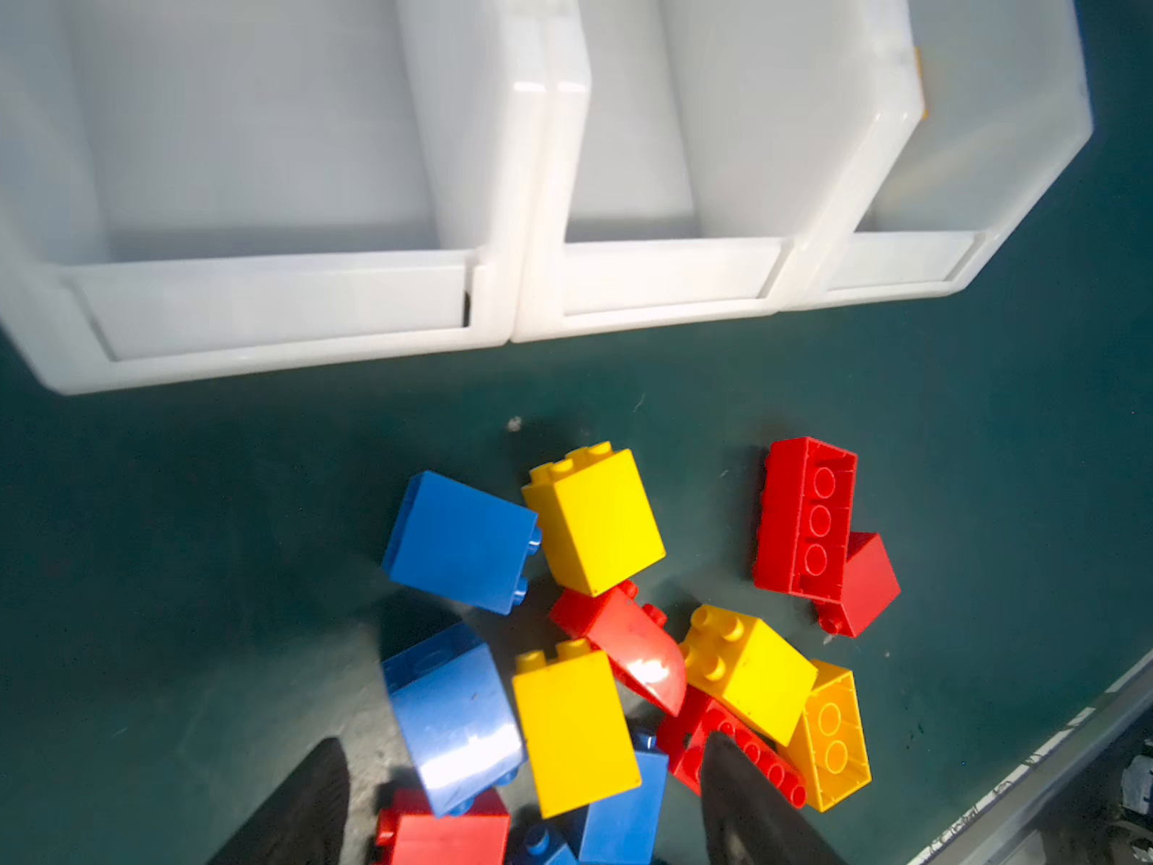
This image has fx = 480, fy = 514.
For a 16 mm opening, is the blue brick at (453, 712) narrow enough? no
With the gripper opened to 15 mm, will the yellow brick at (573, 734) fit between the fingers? no
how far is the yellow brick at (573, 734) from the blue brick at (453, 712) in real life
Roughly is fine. about 39 mm
